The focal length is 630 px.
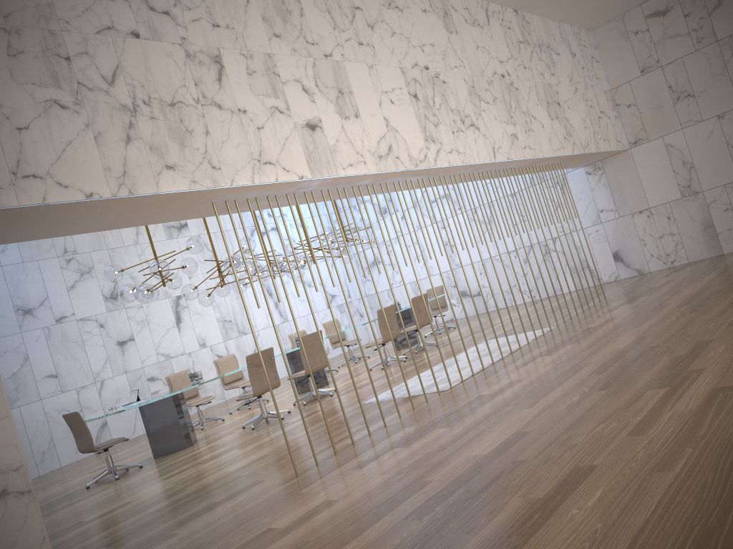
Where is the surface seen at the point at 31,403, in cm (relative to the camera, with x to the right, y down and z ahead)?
(-589, 227, 1114)

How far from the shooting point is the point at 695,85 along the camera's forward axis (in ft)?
38.5

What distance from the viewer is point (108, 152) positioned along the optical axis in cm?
455

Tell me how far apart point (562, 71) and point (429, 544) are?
9.85 m

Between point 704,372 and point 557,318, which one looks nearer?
point 704,372

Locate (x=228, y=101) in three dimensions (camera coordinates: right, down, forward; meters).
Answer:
(-1.19, -1.49, 5.48)

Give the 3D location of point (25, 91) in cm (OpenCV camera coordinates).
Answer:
(-227, -122, 423)

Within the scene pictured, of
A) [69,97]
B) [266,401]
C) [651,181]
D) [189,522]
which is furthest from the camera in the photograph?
[651,181]

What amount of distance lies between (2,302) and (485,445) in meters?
9.88

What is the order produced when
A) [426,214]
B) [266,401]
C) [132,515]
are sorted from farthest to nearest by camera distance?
[426,214] → [266,401] → [132,515]

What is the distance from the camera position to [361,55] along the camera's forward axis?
23.1ft

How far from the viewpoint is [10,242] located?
4860mm

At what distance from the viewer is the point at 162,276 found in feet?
29.4

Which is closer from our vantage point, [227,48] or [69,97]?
[69,97]

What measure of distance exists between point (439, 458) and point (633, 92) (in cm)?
1038

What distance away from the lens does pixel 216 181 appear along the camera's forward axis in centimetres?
518

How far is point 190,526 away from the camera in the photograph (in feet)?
16.1

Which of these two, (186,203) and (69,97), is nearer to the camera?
(69,97)

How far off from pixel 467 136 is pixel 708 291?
375cm

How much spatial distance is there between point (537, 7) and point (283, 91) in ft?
21.1

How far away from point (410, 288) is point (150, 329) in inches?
269

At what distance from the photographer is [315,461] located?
18.2ft

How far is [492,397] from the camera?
609cm
